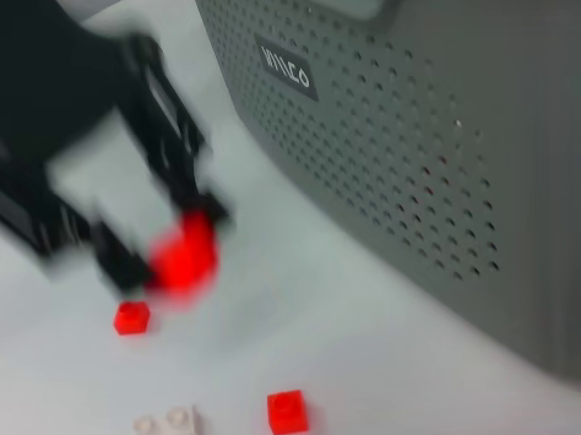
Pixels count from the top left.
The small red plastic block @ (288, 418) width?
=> approximately 1.6 centimeters
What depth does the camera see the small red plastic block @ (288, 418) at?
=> approximately 31.9 centimeters
